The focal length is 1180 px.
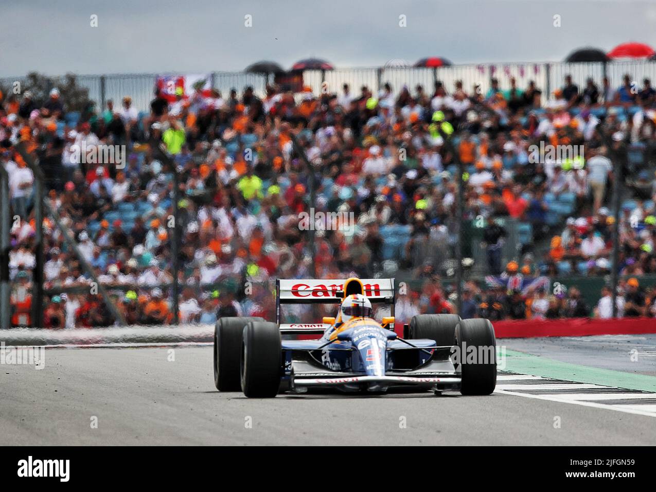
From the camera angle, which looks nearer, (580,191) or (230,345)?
(230,345)

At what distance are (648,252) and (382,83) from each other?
8908mm

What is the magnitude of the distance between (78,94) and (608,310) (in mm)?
13070

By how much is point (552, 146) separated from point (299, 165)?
5.23m

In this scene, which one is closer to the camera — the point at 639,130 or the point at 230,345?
the point at 230,345

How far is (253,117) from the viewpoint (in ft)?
83.6

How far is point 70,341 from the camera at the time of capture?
1842cm

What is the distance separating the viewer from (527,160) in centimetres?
2346

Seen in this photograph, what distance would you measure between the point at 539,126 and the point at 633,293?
629 centimetres

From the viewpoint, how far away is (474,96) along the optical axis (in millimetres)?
25645

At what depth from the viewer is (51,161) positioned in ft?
79.2

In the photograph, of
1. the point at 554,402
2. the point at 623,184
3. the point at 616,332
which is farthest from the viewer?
the point at 623,184

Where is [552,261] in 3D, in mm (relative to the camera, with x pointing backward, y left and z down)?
(-20068, -3808, 258)

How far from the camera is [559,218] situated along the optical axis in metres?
22.0

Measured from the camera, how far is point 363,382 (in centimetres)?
1057

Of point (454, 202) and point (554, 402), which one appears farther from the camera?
point (454, 202)

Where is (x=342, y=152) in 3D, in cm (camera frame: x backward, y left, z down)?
(-2373, -29, -189)

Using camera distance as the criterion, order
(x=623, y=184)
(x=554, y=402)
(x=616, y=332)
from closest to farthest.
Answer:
(x=554, y=402), (x=616, y=332), (x=623, y=184)

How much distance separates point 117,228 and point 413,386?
1140cm

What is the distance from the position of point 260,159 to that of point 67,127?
4874mm

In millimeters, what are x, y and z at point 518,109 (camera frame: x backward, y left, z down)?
(-25709, -4151, -2960)

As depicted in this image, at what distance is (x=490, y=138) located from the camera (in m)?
24.2
